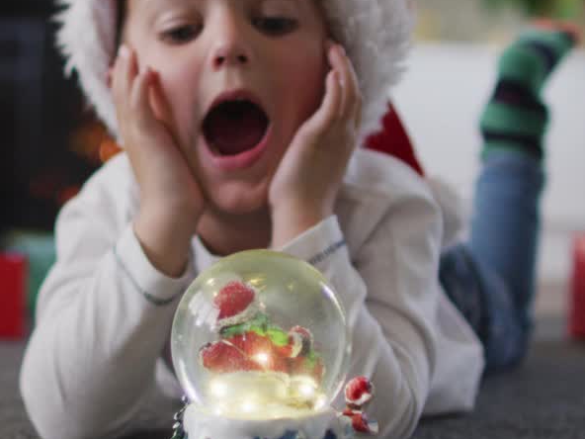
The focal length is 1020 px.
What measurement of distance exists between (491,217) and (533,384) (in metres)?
0.22

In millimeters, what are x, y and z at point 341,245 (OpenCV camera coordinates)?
(32, 17, 691)

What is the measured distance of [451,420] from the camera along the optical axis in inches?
34.2

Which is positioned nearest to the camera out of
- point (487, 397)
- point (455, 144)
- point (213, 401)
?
point (213, 401)

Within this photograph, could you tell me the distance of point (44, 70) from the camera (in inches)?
101

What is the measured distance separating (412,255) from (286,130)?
14 cm

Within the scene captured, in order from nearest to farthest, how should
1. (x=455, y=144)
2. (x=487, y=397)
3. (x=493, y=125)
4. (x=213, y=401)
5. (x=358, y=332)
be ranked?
(x=213, y=401), (x=358, y=332), (x=487, y=397), (x=493, y=125), (x=455, y=144)

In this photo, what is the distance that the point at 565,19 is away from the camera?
2.48 metres

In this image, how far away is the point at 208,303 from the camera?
0.55 metres

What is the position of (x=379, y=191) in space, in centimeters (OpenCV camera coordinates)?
(7, -2, 79)

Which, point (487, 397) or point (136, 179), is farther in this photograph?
point (487, 397)

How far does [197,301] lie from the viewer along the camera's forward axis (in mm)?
553

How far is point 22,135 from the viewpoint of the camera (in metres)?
2.56

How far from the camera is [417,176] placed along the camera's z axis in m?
0.89

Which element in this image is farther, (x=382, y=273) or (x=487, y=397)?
(x=487, y=397)

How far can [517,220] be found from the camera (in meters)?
1.23

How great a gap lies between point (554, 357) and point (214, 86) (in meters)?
0.77

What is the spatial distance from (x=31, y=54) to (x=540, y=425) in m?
2.01

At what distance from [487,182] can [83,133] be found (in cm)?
154

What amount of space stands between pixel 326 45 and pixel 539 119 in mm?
542

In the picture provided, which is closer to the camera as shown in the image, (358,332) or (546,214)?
(358,332)

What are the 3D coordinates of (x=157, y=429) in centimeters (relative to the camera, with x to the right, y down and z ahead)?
(-11, 17, 81)

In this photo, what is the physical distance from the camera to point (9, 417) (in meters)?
0.83
